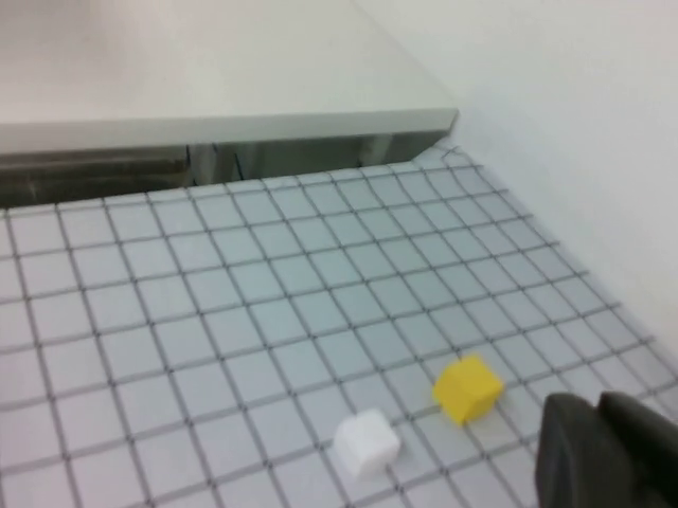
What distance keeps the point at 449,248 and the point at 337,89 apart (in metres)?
0.249

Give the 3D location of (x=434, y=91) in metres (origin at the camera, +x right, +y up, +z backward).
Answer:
(0.134, 0.218, -0.824)

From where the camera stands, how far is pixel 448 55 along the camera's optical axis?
0.815 meters

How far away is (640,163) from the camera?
623 millimetres

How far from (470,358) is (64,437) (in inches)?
11.86

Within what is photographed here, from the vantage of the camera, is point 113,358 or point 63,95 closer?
point 113,358

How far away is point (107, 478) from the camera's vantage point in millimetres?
410

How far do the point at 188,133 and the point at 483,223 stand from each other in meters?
0.334

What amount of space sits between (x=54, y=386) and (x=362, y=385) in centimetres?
22.6

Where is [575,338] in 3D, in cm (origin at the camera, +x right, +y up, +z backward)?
(23.2, -7.3, -60.9)

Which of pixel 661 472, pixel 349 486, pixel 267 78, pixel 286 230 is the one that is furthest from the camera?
pixel 267 78

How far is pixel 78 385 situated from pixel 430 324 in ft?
0.970

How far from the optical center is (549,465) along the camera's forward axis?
11.0 cm

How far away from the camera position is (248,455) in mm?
443

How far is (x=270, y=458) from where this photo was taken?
44.6 cm

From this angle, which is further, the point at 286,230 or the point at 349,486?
the point at 286,230

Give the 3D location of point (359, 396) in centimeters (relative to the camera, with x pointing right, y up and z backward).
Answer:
(2.3, -10.6, -50.1)

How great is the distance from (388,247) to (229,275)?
170 millimetres

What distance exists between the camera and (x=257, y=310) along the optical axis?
0.542 metres

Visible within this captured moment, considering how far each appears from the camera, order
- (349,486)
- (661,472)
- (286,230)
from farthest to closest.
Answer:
(286,230), (349,486), (661,472)

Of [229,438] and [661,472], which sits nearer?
[661,472]

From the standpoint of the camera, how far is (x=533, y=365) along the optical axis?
570mm

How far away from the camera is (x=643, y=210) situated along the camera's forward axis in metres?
0.631
